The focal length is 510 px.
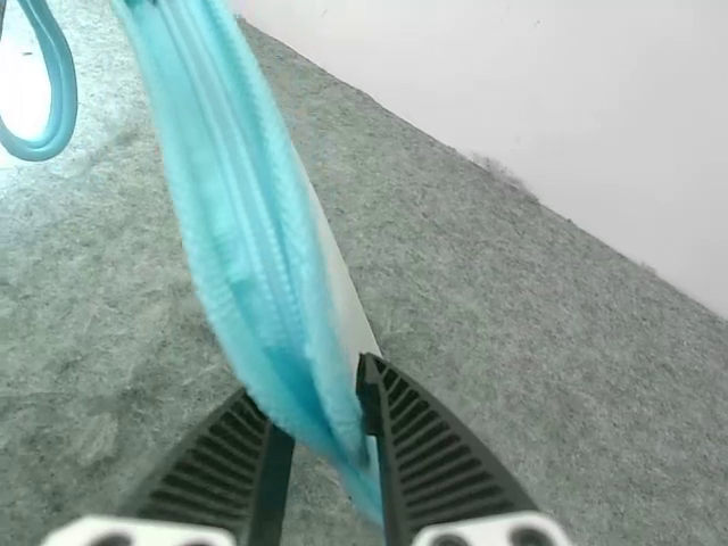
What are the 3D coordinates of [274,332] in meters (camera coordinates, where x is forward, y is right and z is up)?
(0.098, -0.019, -0.011)

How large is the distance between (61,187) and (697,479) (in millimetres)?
426

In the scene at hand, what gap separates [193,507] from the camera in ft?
0.258

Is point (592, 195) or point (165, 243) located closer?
point (165, 243)

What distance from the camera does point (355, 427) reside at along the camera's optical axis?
0.360 ft

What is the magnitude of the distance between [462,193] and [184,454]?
36.2 centimetres

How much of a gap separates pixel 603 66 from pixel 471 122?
0.116 metres

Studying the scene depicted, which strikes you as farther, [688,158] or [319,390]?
[688,158]

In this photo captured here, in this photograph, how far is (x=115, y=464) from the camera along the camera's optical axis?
0.237 m

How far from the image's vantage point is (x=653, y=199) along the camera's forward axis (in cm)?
41.8

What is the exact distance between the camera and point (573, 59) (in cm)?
39.5

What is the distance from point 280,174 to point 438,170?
34.7 centimetres

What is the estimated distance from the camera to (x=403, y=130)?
447mm

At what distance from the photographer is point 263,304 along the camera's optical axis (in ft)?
0.316

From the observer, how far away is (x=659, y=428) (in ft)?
1.074

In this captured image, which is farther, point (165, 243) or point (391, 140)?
point (391, 140)

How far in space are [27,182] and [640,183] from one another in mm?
439

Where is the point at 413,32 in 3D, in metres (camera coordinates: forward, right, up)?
(0.453, 0.035, 0.212)

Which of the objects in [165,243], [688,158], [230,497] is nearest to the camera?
[230,497]

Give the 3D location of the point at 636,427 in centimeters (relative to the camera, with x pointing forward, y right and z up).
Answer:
(32.4, 16.5, -9.7)

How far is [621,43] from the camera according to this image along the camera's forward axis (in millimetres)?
370

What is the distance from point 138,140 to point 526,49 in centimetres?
30.1

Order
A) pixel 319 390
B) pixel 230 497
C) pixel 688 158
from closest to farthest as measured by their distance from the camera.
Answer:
pixel 230 497 → pixel 319 390 → pixel 688 158
